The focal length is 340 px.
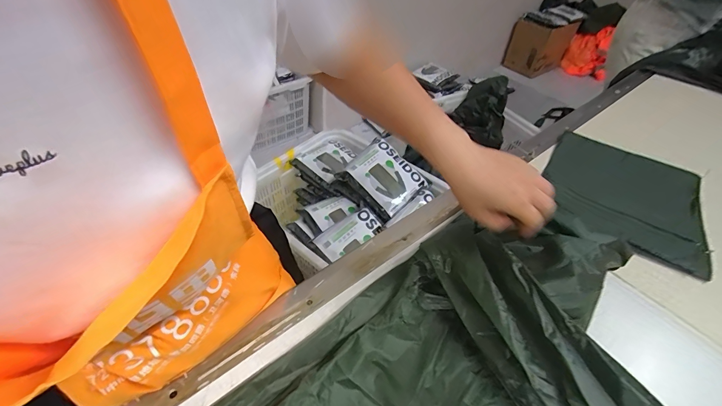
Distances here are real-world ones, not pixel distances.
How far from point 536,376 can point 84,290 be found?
383 mm

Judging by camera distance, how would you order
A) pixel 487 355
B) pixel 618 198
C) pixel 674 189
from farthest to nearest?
pixel 618 198 → pixel 674 189 → pixel 487 355

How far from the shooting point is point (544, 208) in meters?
0.358

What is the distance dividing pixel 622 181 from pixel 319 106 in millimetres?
1511

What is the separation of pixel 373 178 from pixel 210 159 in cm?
95.9

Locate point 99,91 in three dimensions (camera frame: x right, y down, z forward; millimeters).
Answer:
(-111, -47, 144)

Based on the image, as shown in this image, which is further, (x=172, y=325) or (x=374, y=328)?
(x=374, y=328)

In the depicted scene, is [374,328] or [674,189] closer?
[374,328]

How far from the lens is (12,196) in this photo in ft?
0.483

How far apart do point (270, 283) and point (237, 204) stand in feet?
0.703

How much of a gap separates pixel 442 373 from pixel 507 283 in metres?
0.123

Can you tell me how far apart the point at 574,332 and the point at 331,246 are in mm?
771

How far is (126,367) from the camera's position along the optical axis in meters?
0.309

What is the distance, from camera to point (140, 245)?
20.4 centimetres

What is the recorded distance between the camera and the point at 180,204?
0.659 ft

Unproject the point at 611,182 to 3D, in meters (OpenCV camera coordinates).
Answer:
(0.594, -0.049, 0.802)

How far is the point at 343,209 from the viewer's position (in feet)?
3.894

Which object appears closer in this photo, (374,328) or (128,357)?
(128,357)

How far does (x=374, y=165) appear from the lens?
1149mm

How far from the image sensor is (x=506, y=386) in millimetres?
356

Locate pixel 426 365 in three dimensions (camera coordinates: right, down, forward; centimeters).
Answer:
(7.4, 18.2, 37.9)

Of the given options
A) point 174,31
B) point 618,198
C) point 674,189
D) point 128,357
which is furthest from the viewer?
point 618,198

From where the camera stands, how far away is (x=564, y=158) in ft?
2.812
